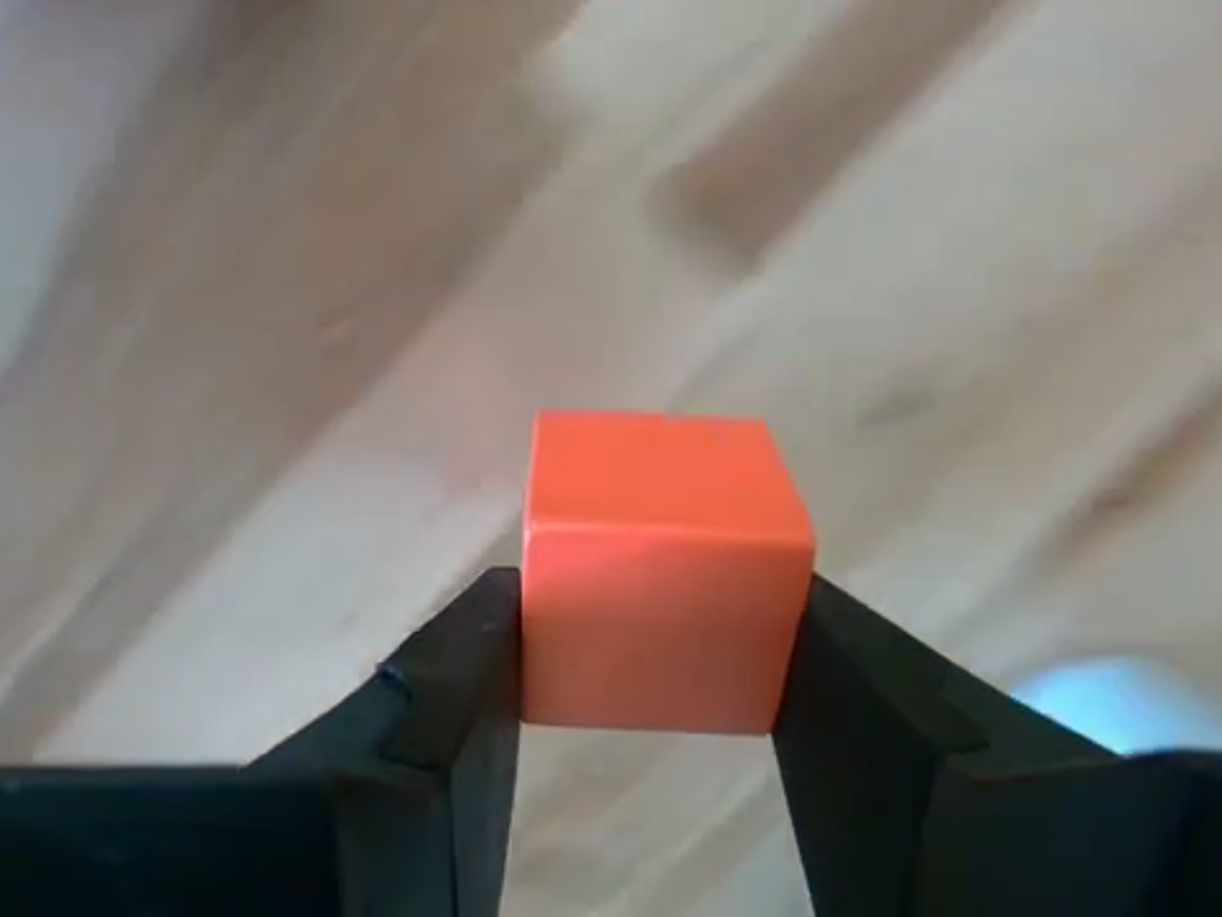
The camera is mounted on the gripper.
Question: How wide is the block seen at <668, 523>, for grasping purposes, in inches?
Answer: Around 1.2 in across.

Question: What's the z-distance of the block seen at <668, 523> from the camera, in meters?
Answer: Its depth is about 0.087 m.

